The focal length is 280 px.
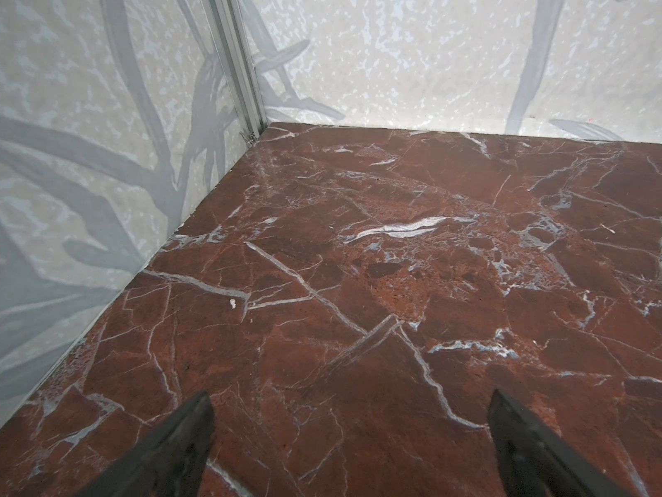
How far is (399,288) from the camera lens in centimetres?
21.5

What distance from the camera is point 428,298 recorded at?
0.21 m

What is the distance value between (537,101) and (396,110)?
183 millimetres

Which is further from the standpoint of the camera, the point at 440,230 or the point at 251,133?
the point at 251,133

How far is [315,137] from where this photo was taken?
0.39m

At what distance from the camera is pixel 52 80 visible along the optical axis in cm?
24.0

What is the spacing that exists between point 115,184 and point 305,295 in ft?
0.75

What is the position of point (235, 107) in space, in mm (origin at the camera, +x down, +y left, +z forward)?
(-202, 145, 440)

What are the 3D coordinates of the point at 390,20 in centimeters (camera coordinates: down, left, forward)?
(-26.3, -7.4, 33.9)

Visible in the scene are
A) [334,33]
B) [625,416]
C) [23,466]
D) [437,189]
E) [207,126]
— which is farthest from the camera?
[207,126]

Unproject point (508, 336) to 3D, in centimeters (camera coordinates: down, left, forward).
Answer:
(5.5, -12.0, 18.0)

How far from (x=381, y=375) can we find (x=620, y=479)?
0.12 meters

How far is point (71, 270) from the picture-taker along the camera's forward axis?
268 mm

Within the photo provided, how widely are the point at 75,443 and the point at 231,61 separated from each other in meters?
0.42

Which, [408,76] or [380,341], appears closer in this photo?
[380,341]

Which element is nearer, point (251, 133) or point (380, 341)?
point (380, 341)

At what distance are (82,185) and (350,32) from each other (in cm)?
33.8

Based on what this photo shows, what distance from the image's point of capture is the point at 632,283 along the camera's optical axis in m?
0.19

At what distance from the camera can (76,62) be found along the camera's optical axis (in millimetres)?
252

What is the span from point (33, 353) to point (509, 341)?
370mm

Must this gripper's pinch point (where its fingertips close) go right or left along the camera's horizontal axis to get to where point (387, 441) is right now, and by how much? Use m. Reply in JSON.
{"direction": "right", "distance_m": 0.026}

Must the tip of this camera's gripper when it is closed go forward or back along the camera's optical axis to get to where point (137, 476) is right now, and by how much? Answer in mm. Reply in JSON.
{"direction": "back", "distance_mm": 27}

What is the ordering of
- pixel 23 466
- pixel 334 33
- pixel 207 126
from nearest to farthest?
1. pixel 23 466
2. pixel 334 33
3. pixel 207 126

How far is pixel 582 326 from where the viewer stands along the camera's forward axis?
17.8 cm

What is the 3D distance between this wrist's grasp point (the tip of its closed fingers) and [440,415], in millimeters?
93

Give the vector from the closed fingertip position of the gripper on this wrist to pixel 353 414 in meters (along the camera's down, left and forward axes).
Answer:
(0.040, -0.008, 0.068)

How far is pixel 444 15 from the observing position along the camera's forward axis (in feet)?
1.05
